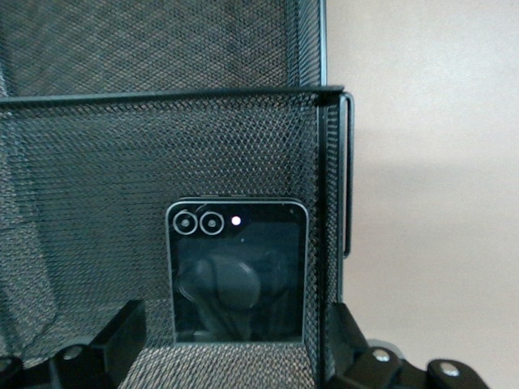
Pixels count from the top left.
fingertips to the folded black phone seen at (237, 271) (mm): 20
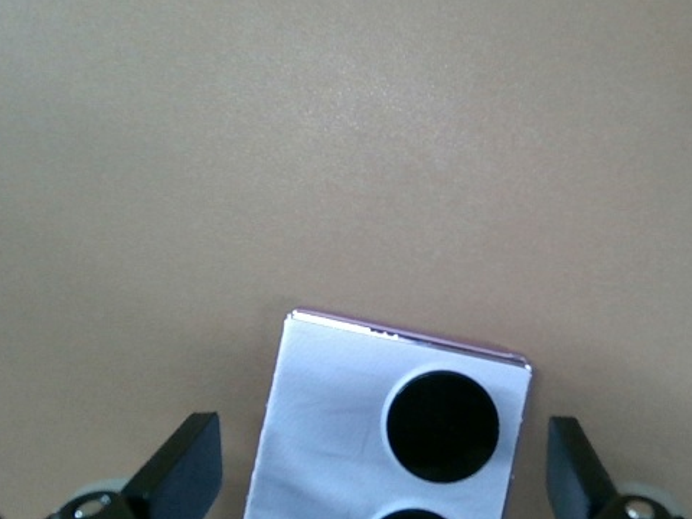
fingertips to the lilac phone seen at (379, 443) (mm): 7
